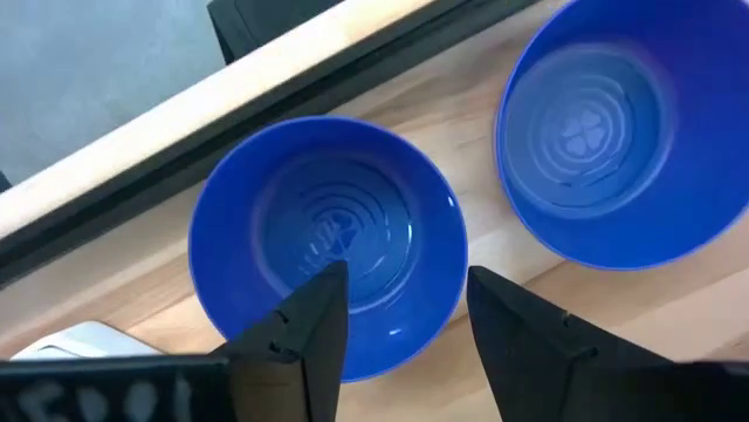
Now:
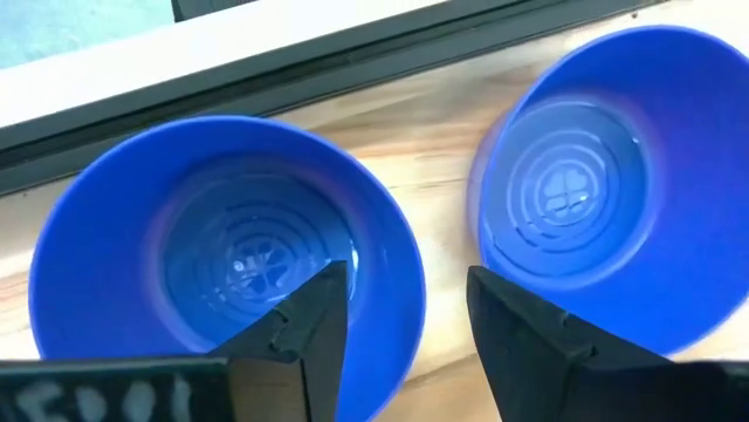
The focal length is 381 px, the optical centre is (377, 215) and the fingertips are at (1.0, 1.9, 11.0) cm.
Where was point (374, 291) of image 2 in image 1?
[424, 247]
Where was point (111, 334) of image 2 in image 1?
[239, 295]
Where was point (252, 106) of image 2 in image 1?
[312, 107]
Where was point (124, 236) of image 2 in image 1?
[236, 222]
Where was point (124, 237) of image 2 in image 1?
[236, 223]
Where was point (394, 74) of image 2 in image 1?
[418, 59]
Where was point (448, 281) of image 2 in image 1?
[490, 223]
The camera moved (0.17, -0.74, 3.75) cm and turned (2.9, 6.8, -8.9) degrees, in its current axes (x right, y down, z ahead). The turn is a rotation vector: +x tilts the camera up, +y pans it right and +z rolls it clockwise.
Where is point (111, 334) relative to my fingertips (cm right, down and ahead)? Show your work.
Match in image 1: (239, 295)
Lens distortion: small
Without the rotation = (239, 295) rotated by (-2.9, -6.8, 8.9) degrees = (170, 293)
Shift in x = 170 - 111 = 59 px
Pixels from centre = 170 - 377 = -207 px
Depth = (focal length · move right - pixels from centre · move ahead) / shift = (381 · 0.17 - (-207) · 3.75) / 59 = (64.77 - (-776.25)) / 59 = 841.02 / 59 = 14.3 cm
Right of the camera = (x - centre x) · depth / focal length = (111 - 377) · 14.3 / 381 = -10.0 cm
Down from the camera = (y - centre y) · depth / focal length = (334 - 215) · 14.3 / 381 = 4.5 cm
From the fingertips = (right, down, depth) - fingertips = (-10.0, 4.5, 14.3) - (1.0, 1.9, 11.0) = (-11.0, 2.6, 3.3) cm
Is that point where the fingertips would close? no
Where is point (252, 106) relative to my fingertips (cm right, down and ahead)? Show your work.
Match in image 1: (312, 107)
Lens distortion: small
Without the rotation = (312, 107) rotated by (-2.9, -6.8, 8.9) degrees = (282, 113)
Shift in x = 282 - 252 = 30 px
Pixels from centre = 282 - 377 = -95 px
Depth = (focal length · move right - pixels from centre · move ahead) / shift = (381 · 0.17 - (-95) · 3.75) / 30 = (64.77 - (-356.25)) / 30 = 421.02 / 30 = 14.0 cm
Right of the camera = (x - centre x) · depth / focal length = (252 - 377) · 14.0 / 381 = -4.6 cm
Down from the camera = (y - centre y) · depth / focal length = (106 - 215) · 14.0 / 381 = -4.0 cm
From the fingertips = (right, down, depth) - fingertips = (-4.6, -4.0, 14.0) - (1.0, 1.9, 11.0) = (-5.6, -5.9, 3.0) cm
Is that point where the fingertips would close? no
